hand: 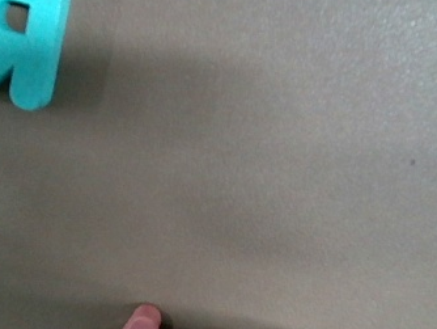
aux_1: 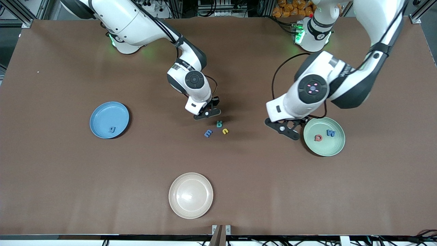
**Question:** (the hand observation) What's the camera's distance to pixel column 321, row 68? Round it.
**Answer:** 14 cm.

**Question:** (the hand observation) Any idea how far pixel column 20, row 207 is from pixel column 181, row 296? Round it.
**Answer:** 5 cm.

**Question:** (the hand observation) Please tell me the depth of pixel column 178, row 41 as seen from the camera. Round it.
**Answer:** 14 cm.

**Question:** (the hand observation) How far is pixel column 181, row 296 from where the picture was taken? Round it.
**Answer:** 15 cm.

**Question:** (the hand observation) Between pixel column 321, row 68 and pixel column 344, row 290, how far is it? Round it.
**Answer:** 6 cm.

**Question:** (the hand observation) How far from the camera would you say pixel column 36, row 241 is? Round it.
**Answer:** 15 cm.

